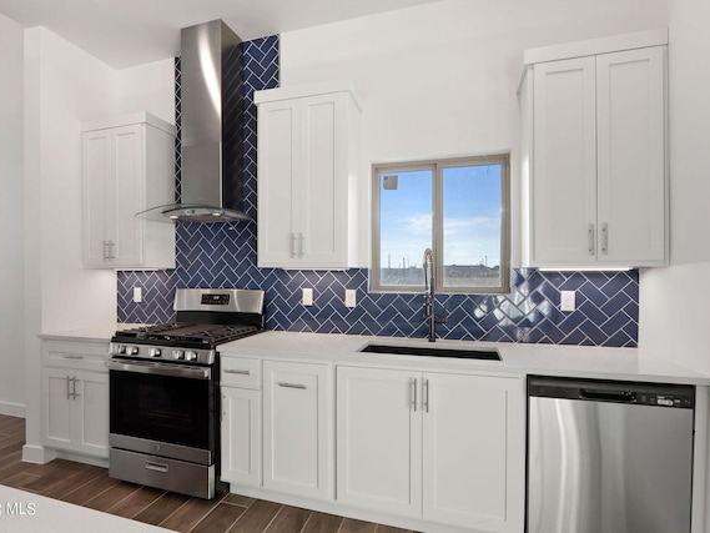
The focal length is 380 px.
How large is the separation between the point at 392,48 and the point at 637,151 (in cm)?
169

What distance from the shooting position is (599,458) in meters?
1.81

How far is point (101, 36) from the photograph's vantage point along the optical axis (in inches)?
119

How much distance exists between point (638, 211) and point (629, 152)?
0.31 m

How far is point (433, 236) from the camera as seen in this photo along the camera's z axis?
9.06 ft

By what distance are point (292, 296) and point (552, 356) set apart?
179cm

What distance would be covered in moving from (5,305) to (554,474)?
487 cm

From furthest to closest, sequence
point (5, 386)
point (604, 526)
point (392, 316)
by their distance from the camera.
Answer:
point (5, 386), point (392, 316), point (604, 526)

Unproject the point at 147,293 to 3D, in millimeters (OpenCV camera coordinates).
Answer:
(-1843, 243, 3378)

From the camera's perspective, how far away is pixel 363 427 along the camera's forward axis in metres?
2.14

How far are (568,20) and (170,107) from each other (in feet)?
10.2

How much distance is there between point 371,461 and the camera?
2127 millimetres

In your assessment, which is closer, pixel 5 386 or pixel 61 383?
pixel 61 383

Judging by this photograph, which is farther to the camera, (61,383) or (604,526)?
(61,383)

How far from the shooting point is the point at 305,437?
2.23 m

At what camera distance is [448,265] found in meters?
2.74

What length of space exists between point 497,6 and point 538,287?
186 cm

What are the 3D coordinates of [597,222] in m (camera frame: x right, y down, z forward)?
(1.29, -0.23, 2.08)

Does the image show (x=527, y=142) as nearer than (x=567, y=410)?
No

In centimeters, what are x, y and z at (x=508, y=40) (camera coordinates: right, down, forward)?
(100, -147, 252)

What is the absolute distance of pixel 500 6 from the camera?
8.32 feet

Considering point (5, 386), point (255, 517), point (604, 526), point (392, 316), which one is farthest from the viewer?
point (5, 386)

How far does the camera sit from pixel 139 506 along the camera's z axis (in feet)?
7.55
